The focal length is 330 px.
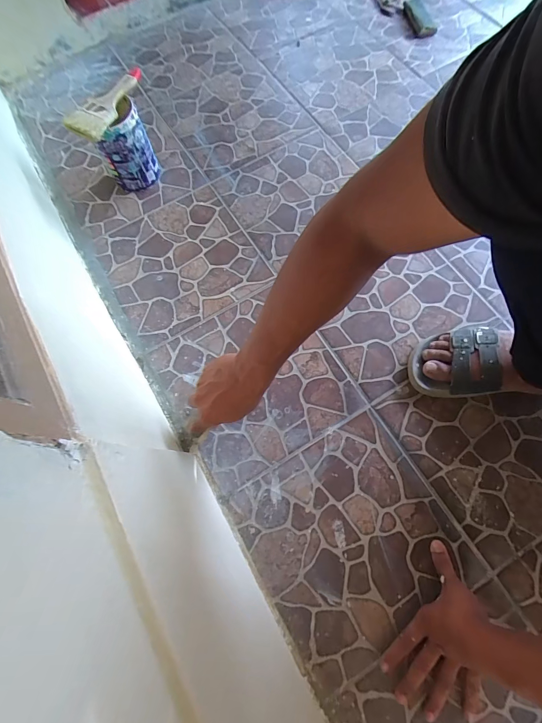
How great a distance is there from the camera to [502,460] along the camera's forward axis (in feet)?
1.692

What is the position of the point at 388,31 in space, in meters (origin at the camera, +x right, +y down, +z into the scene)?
(0.303, -0.851, 0.855)

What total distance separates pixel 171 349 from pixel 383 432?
1.322 feet

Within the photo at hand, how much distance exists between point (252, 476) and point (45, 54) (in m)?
1.176

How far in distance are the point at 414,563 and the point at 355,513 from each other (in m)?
0.107

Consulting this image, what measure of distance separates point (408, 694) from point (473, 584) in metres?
0.168

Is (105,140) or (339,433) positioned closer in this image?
(339,433)

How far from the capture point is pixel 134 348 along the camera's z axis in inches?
24.12

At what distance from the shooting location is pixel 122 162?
66.6 cm

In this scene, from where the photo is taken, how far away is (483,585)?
18.33 inches

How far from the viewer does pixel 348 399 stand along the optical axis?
56.4cm

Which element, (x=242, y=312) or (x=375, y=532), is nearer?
(x=375, y=532)

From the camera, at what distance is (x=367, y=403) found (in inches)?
22.03

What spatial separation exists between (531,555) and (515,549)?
0.88 inches

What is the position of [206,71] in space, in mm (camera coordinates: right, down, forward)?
(-163, -738, 849)

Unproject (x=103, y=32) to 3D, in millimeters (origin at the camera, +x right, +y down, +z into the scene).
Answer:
(-448, -877, 894)

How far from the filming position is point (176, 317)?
627 millimetres

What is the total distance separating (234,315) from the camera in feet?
2.047

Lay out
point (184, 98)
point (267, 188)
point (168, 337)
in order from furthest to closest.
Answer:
point (184, 98), point (267, 188), point (168, 337)

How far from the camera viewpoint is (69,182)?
2.462 feet

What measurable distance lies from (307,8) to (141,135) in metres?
0.663

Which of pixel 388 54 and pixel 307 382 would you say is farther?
pixel 388 54

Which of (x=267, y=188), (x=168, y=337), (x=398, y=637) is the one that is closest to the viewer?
(x=398, y=637)
